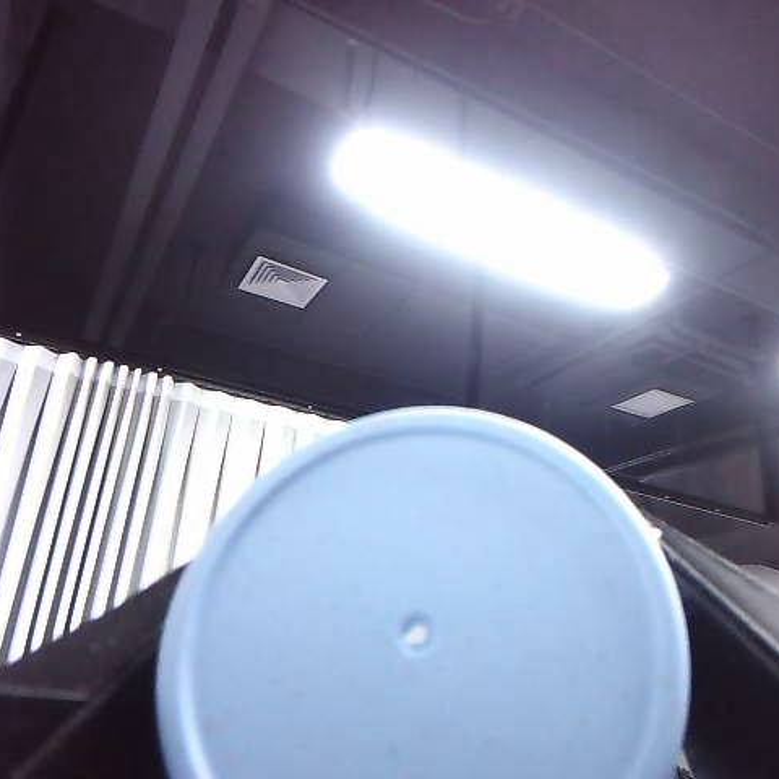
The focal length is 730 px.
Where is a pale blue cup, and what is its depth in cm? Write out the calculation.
Location: (422, 602)
Opposite edges: (176, 593), (677, 593)
Apparent size = 677 - 176 = 501 px
Actual size ≈ 6.7 cm
Depth = focal length · actual size / apparent size = 730 · 6.7 / 501 = 9.8 cm
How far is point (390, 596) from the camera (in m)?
0.099
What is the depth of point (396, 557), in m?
0.101
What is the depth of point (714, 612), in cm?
10.7
